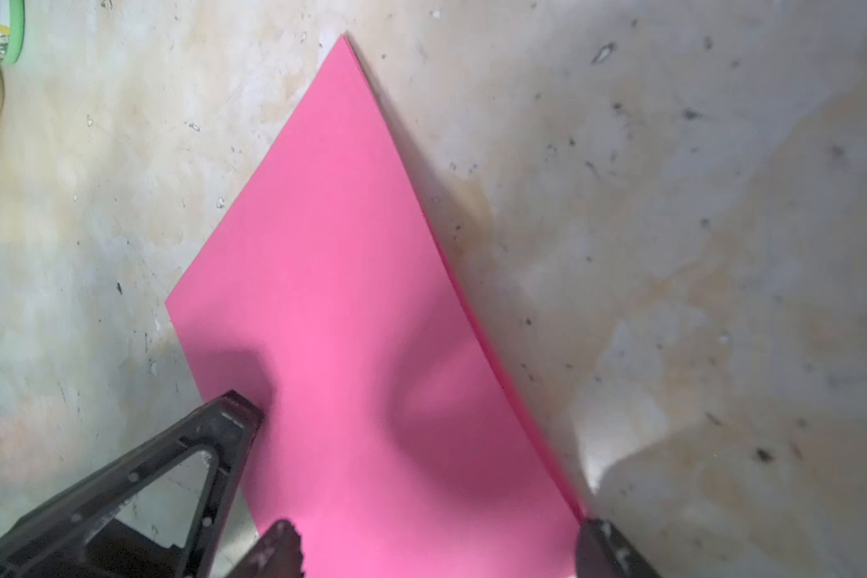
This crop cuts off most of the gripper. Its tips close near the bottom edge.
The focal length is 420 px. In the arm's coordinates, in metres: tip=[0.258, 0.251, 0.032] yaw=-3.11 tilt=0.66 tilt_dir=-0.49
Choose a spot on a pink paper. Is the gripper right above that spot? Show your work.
Pink paper: at (318, 309)
Spot straight below the gripper: (480, 489)
Error right in the picture ≈ -0.060 m
Error up in the picture ≈ 0.040 m
Picture right, in the arm's axes = (cos(yaw), sin(yaw)) = (cos(-3.11), sin(-3.11)) = (-1.000, -0.032)
Picture up, in the arm's axes = (-sin(yaw), cos(yaw)) = (0.032, -1.000)
Move = error right × picture right + error up × picture up = -0.060 × (-1.000, -0.032) + 0.040 × (0.032, -1.000) = (0.061, -0.038) m
Goal = tip + move = (0.258, 0.251) + (0.061, -0.038) = (0.319, 0.213) m
Length of the move = √(0.061² + (-0.038)²) = 0.072 m
Lined up (within 0.02 m)? 0.072 ≥ 0.02, so no
